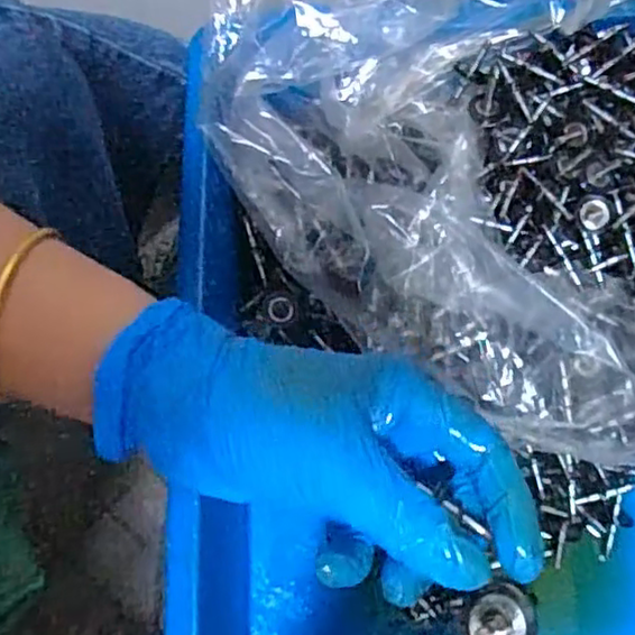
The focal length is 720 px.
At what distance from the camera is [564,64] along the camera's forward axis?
416 mm

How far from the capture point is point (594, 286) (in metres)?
0.431

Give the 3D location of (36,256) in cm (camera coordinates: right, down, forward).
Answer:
(-9.4, -2.2, 25.8)

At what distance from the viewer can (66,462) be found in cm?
70.4

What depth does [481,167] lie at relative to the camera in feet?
1.481

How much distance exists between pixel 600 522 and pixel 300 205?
0.280 metres

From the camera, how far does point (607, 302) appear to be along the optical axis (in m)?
0.436

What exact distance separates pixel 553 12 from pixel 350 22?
0.443 ft

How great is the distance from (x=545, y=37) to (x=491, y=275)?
159 millimetres

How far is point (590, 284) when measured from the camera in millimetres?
431

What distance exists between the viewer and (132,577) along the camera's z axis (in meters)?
0.702

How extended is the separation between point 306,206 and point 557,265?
15.9 cm

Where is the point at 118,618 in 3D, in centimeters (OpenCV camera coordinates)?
(-16.7, 25.6, 69.4)

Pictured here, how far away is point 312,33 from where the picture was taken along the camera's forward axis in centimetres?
39.1

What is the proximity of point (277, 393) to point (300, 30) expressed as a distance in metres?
0.233

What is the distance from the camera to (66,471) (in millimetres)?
704

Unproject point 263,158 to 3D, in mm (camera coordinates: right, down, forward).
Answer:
(-31, -94, 418)

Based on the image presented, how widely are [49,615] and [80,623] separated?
0.086 ft
